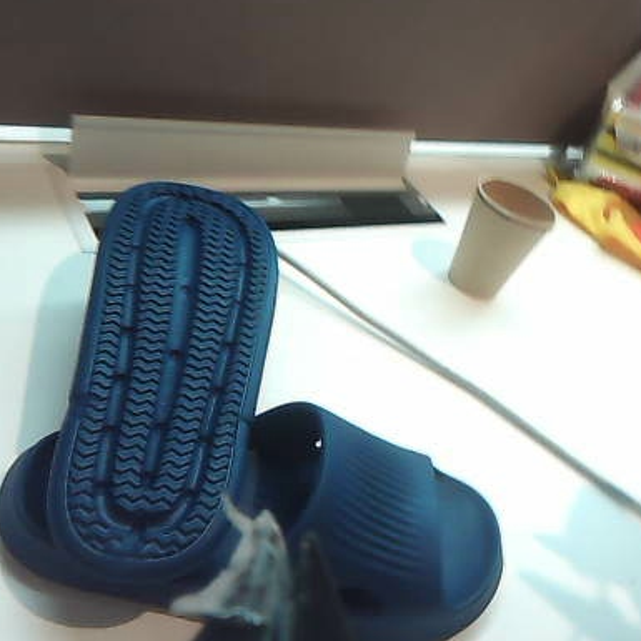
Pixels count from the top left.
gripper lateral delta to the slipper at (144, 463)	left by 10 centimeters
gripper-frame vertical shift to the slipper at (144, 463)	down by 19 centimeters
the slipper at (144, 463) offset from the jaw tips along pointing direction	22 centimeters
